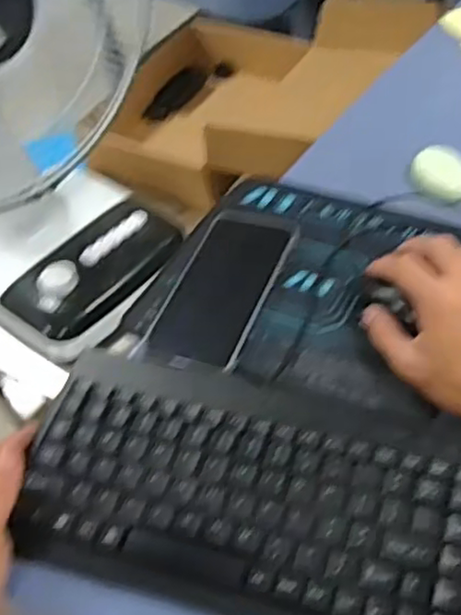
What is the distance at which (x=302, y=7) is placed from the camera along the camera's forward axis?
63.21 inches

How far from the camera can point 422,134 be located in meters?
0.661

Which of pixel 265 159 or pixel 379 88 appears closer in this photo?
pixel 379 88

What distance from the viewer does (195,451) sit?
420mm

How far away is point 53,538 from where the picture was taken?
40.2 centimetres

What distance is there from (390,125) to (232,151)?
0.353 meters

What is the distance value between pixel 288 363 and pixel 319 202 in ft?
0.595

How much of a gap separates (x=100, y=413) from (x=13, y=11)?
441mm

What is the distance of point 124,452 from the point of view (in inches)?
16.91

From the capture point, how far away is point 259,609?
35.1 centimetres

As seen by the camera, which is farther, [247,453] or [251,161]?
[251,161]

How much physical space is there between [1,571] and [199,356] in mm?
192

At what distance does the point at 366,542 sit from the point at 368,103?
0.482 m

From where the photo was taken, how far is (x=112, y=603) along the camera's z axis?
367 millimetres

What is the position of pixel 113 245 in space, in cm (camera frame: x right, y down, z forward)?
(-15.9, -8.4, 93.7)

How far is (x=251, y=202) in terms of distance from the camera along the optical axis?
61.3 cm

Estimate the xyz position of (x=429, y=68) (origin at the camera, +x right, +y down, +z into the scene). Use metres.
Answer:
(0.218, -0.259, 0.711)

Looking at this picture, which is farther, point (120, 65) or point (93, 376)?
point (120, 65)

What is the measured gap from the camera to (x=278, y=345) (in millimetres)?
491

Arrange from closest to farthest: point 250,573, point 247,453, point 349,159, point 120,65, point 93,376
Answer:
point 250,573, point 247,453, point 93,376, point 349,159, point 120,65

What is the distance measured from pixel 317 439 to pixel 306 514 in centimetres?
4.9

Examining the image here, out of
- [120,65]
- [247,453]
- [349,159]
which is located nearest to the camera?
[247,453]

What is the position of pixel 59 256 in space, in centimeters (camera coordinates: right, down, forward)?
(-22.9, -6.7, 92.0)
